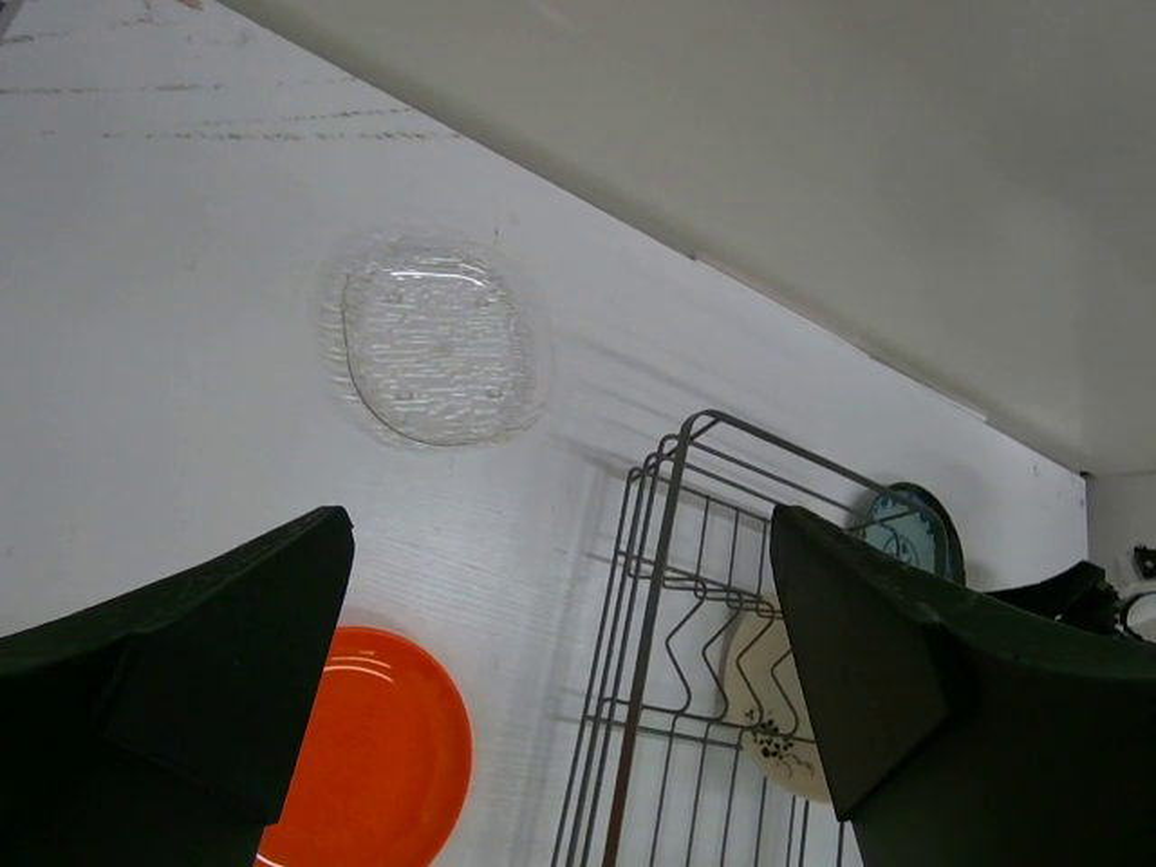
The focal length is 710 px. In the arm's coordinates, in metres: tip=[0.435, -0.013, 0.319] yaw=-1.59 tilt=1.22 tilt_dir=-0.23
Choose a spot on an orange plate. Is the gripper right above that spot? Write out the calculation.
Orange plate: at (380, 786)
Going straight down, the gripper lands at: (307, 599)
Offset right in the picture ~ 0.048 m
Offset up in the picture ~ -0.102 m
Picture right, in the arm's axes = (cos(yaw), sin(yaw)) = (cos(-1.59), sin(-1.59)) = (-0.019, -1.000)
Picture up, in the arm's axes = (-sin(yaw), cos(yaw)) = (1.000, -0.019)
Move = offset right * picture right + offset up * picture up = 0.048 * (-0.019, -1.000) + (-0.102) * (1.000, -0.019) = (-0.103, -0.046) m
New position = tip + move = (0.435, -0.013) + (-0.103, -0.046) = (0.332, -0.059) m
Distance to move = sqrt((-0.103)**2 + (-0.046)**2) = 0.113 m
Lined up (within 0.02 m)? 0.113 >= 0.02, so no
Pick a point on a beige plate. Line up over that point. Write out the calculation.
Beige plate: at (761, 678)
Going straight down, the gripper lands at: (307, 599)
Offset right in the picture ~ 0.324 m
Offset up in the picture ~ -0.051 m
Picture right, in the arm's axes = (cos(yaw), sin(yaw)) = (cos(-1.59), sin(-1.59)) = (-0.019, -1.000)
Picture up, in the arm's axes = (-sin(yaw), cos(yaw)) = (1.000, -0.019)
Move = offset right * picture right + offset up * picture up = 0.324 * (-0.019, -1.000) + (-0.051) * (1.000, -0.019) = (-0.057, -0.323) m
New position = tip + move = (0.435, -0.013) + (-0.057, -0.323) = (0.378, -0.336) m
Distance to move = sqrt((-0.057)**2 + (-0.323)**2) = 0.328 m
Lined up before the move (within 0.02 m)? 0.328 >= 0.02, so no
